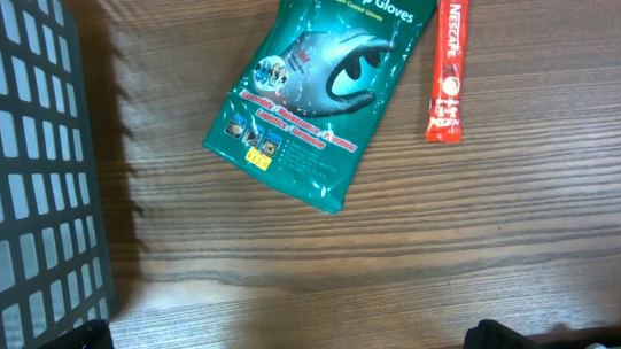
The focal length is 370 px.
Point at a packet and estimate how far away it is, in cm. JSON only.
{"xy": [297, 119], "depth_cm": 33.5}
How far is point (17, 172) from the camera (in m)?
0.218
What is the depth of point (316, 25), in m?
0.329
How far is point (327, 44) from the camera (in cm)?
33.1
